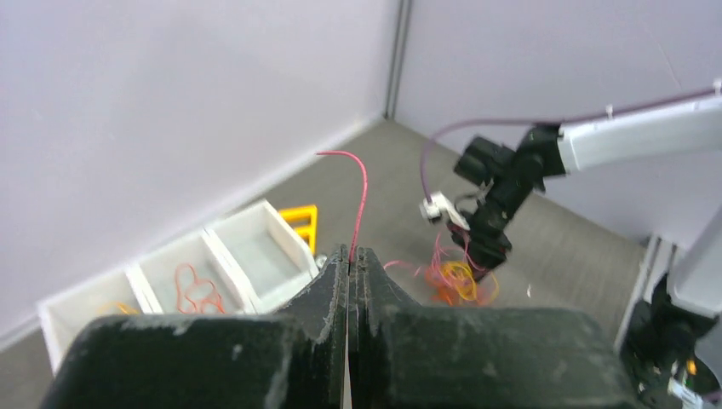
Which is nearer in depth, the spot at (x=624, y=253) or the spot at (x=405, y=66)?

spot at (x=624, y=253)

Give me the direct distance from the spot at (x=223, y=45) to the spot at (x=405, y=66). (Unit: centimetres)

54.1

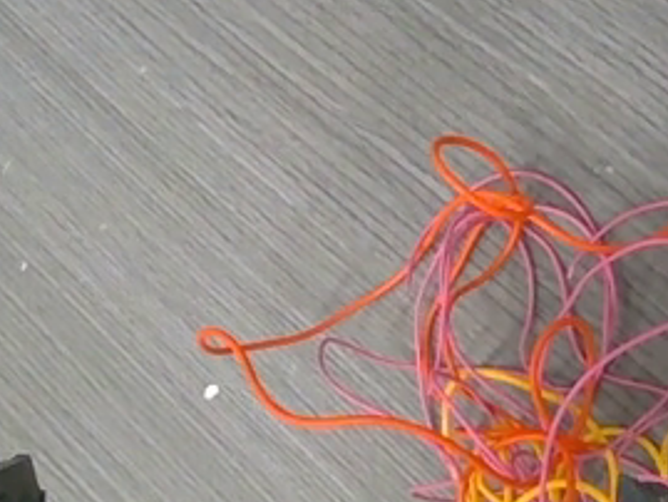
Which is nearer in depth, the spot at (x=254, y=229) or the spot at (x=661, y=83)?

spot at (x=661, y=83)

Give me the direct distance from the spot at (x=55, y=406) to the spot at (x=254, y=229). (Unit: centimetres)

9.9

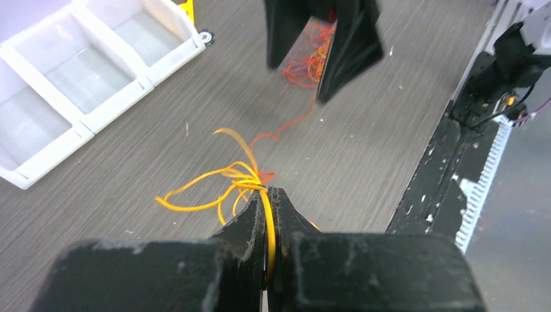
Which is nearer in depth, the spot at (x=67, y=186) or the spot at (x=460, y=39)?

spot at (x=67, y=186)

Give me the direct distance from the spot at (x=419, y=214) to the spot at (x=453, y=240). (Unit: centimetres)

6.5

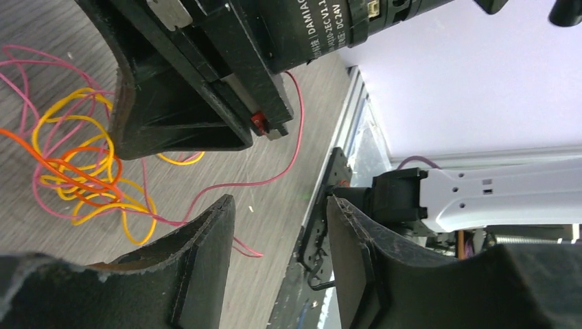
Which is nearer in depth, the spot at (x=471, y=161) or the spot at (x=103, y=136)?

spot at (x=103, y=136)

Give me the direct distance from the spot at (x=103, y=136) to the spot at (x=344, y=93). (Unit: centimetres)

43.1

